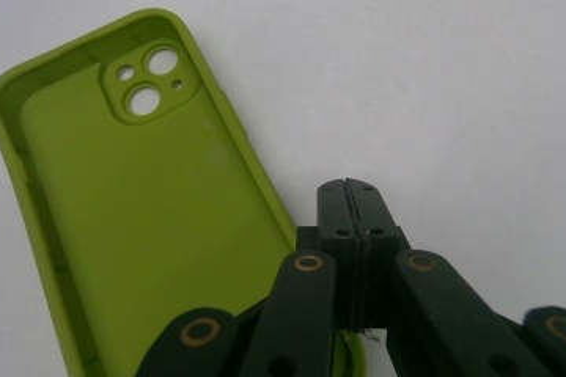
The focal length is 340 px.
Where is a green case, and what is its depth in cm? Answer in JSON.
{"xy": [161, 226], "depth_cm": 11.6}
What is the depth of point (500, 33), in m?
0.13
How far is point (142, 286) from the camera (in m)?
0.11
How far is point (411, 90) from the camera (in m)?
0.13
